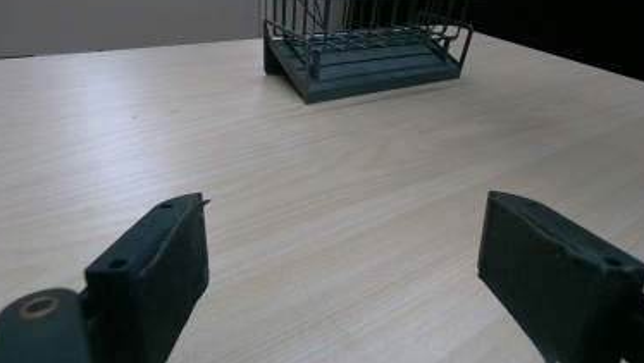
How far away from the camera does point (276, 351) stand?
0.515 feet

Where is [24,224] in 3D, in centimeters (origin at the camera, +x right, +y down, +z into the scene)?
(-16.6, 2.4, 20.3)

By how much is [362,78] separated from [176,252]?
1.175 ft

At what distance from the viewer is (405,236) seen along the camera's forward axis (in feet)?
0.741

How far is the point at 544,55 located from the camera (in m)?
0.648

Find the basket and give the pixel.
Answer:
(372, 38)

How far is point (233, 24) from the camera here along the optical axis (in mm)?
1762

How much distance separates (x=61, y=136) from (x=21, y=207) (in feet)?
0.285

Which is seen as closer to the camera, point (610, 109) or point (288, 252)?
point (288, 252)

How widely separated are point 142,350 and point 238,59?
45.7 centimetres

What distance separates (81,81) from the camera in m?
0.373

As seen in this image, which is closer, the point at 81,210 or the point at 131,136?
the point at 81,210

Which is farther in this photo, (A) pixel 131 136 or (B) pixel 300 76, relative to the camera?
(B) pixel 300 76

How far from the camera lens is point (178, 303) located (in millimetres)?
80

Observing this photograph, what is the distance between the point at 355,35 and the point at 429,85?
4.30 inches

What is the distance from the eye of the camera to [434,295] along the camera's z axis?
0.626 ft

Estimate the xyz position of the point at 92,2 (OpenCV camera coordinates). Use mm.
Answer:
(-851, -663, 1365)

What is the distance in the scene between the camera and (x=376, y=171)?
28.4 centimetres
